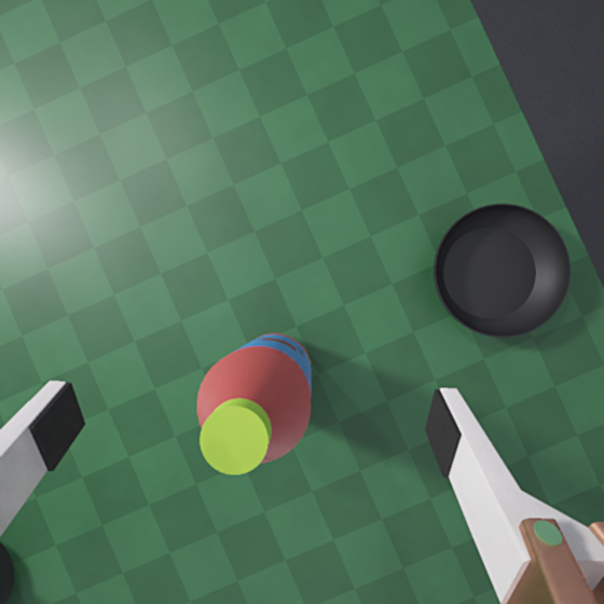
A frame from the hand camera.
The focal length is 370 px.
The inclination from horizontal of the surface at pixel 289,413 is 60°.
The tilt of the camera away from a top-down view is 2°.
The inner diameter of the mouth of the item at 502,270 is 4.4 inches.
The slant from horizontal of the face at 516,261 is 0°.
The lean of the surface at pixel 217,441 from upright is 90°.
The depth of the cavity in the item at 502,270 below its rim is 0.9 inches.
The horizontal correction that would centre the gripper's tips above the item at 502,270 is 7.4 inches.
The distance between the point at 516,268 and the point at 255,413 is 11.2 inches.
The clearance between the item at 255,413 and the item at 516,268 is 4.9 inches.
